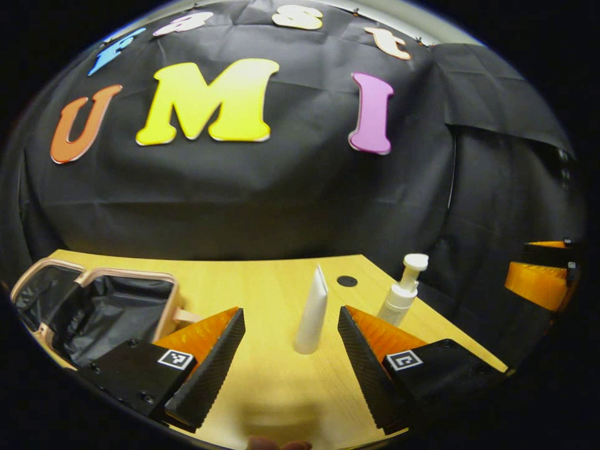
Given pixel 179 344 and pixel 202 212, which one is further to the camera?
pixel 202 212

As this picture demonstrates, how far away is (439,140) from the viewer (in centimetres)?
53.9

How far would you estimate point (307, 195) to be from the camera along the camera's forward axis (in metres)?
0.489

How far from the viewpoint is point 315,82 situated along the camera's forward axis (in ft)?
1.312

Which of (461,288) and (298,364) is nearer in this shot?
(298,364)

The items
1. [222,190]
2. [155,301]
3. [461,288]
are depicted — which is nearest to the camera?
[155,301]

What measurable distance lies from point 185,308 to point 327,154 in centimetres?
50.0

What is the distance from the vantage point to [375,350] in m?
0.077

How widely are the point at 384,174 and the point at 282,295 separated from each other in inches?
18.22

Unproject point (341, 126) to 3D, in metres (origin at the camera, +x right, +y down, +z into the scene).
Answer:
(0.108, -0.291, 0.450)

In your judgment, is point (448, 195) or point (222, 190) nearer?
point (222, 190)

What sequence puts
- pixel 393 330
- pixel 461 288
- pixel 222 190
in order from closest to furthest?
1. pixel 393 330
2. pixel 222 190
3. pixel 461 288

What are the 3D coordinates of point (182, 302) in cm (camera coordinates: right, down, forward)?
(-22.7, 17.0, 30.7)

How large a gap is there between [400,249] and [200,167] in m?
0.668

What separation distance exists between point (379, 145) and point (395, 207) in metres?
0.221

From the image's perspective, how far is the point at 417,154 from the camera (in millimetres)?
531

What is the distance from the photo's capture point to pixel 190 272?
411 mm

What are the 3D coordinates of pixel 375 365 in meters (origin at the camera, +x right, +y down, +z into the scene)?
(0.034, 0.071, 0.062)

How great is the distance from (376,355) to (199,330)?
0.101 meters

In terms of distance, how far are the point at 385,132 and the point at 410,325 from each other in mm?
567

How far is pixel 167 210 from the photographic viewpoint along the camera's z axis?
40.4 cm

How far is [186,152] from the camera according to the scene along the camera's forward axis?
37.7cm

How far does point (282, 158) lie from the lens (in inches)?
17.33
